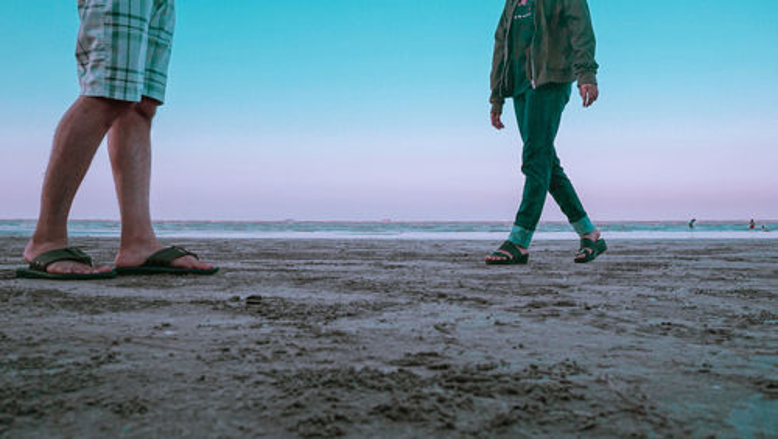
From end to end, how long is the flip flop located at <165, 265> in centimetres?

30

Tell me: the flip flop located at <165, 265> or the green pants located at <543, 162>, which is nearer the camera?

flip flop

